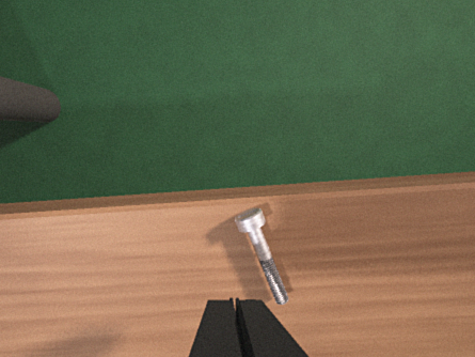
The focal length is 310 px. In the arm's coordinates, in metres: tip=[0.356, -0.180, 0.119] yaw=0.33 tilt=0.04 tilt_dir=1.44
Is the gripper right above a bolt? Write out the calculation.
Bolt: at (252, 226)
Going straight down, the gripper lands at: (223, 260)
Gap right in the picture ≈ 0.010 m
Gap up in the picture ≈ 0.019 m
Picture right, in the arm's axes = (cos(yaw), sin(yaw)) = (cos(0.33), sin(0.33)) = (0.946, 0.324)
Picture up, in the arm's axes = (-sin(yaw), cos(yaw)) = (-0.324, 0.946)
Move = gap right × picture right + gap up × picture up = 0.010 × (0.946, 0.324) + 0.019 × (-0.324, 0.946) = (0.003, 0.021) m
Target = tip + move = (0.356, -0.180) + (0.003, 0.021) = (0.359, -0.159) m
Length of the move = √(0.003² + 0.021²) = 0.021 m
Lined up (within 0.02 m)? 0.021 ≥ 0.02, so no
